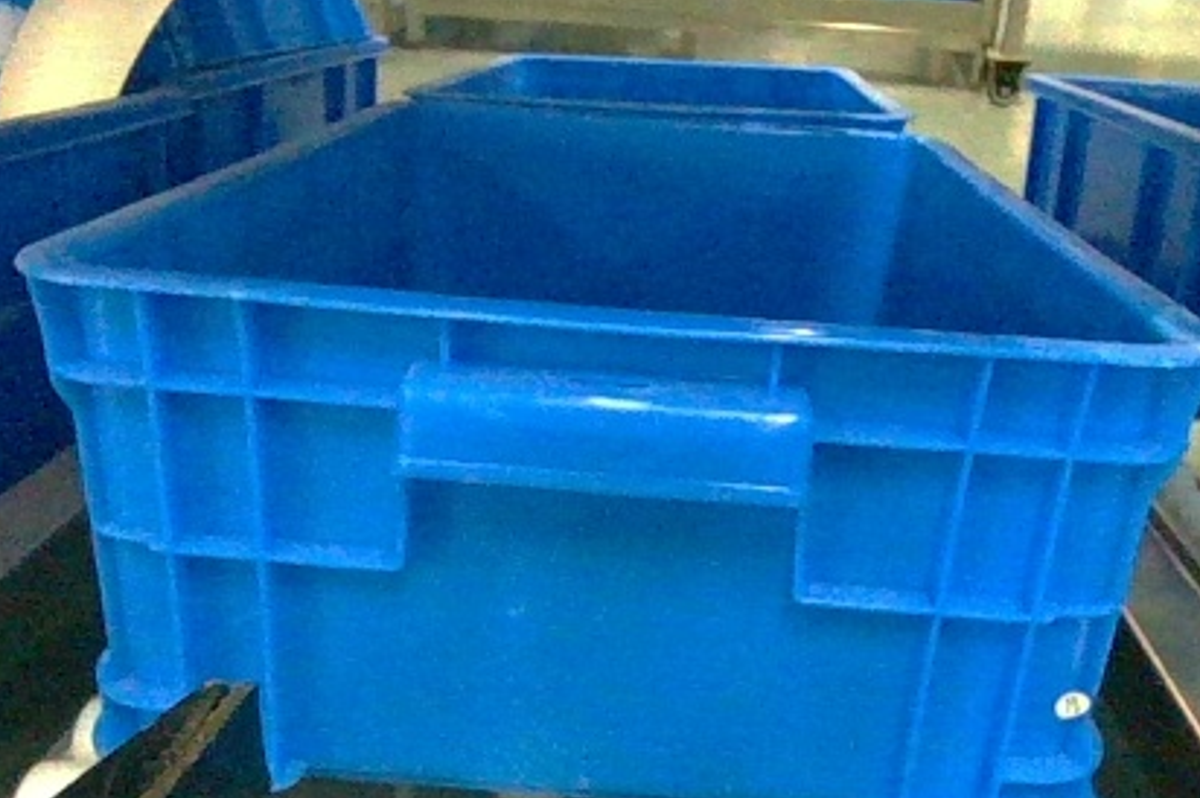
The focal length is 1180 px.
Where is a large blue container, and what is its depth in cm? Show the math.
Position in the image: (715, 464)
Edges: (74, 408), (1147, 512)
Span in pixels = √((1147 − 74)² + (512 − 408)²) = 1078 px
Actual span ≈ 29.7 cm
Depth = focal length × actual span / span in pixels = 1180 × 29.7 / 1078 = 32.5 cm
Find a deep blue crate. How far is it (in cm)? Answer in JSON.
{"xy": [1146, 170], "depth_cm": 82.4}
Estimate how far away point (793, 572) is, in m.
0.327
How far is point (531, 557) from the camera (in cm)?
32.9
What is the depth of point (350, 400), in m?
0.305
